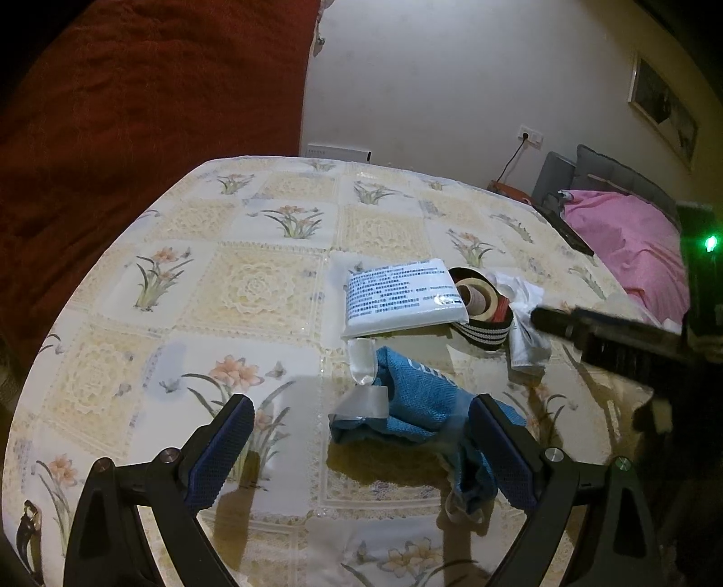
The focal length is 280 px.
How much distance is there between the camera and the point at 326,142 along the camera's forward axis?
150.8cm

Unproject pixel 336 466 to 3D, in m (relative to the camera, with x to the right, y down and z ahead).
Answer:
(-0.014, 0.076, 0.129)

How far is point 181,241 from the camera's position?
227 millimetres

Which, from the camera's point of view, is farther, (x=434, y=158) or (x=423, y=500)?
(x=434, y=158)

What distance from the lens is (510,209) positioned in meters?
0.431

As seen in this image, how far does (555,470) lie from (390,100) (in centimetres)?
180.1

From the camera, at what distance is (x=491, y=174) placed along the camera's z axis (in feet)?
4.899

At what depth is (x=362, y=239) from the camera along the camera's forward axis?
266mm

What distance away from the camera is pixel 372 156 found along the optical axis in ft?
5.065

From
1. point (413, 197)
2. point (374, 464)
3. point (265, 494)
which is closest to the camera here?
point (265, 494)

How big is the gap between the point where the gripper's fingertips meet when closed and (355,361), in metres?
0.032

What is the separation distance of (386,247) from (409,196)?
150 millimetres

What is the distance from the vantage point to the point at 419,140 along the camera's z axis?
142.9cm

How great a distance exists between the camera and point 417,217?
1.052ft

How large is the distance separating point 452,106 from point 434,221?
1525 millimetres

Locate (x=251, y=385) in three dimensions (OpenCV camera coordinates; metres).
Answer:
(-0.065, 0.039, 0.151)

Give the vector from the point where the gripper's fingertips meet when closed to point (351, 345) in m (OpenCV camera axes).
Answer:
(-0.007, -0.017, 0.048)

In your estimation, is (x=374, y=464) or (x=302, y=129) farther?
(x=302, y=129)

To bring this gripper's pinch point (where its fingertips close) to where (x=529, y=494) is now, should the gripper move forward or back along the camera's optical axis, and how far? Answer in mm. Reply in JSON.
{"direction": "back", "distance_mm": 74}

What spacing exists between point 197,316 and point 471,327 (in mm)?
196

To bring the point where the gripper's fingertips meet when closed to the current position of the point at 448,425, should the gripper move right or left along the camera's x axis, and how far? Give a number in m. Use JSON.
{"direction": "right", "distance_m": 0.039}

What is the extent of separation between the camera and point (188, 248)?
0.222 m

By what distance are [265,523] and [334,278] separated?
0.589ft

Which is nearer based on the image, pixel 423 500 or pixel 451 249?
pixel 423 500

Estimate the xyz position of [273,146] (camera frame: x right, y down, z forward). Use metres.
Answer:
(-0.424, -0.816, 1.088)

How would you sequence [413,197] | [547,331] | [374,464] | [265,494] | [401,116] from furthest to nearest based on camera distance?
[401,116], [413,197], [547,331], [374,464], [265,494]

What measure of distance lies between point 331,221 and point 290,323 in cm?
14.3
